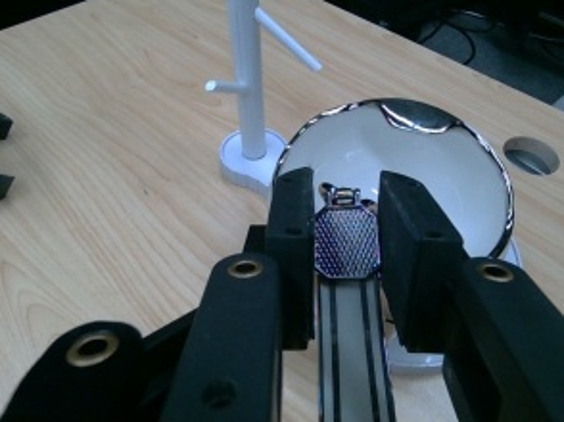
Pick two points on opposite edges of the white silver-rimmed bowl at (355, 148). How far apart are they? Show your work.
Physical size ≈ 12.1 cm
Opposite edges: (306, 122), (513, 205)
Size in pixels = √((513 − 306)² + (205 − 122)²) = 223 px
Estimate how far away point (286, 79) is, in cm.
44.5
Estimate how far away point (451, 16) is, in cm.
186.0
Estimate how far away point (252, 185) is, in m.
0.34
